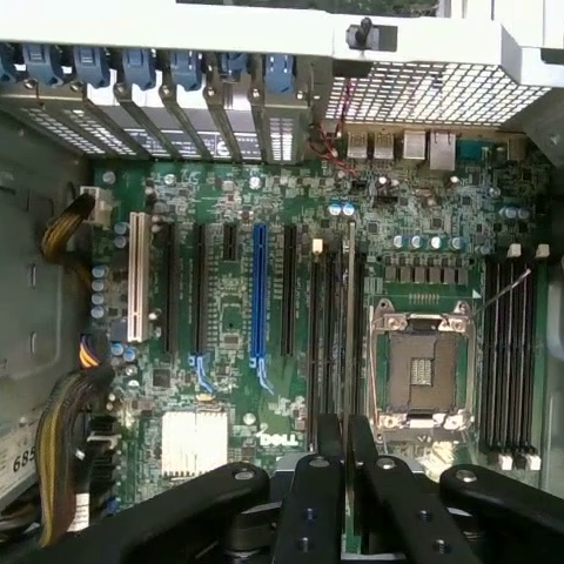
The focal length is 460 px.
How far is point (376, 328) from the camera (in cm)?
32.6
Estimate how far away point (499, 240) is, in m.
0.329
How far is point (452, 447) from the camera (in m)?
0.330
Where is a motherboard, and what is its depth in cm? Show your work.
Pixel: (267, 299)
Edge pixels: (101, 335), (545, 305)
Size in the image = sqrt((545 - 101)**2 + (335 - 305)**2) = 445 px
Real size ~ 31.3 cm
Distance = focal length * real size / size in the image = 460 * 31.3 / 445 = 32.4 cm
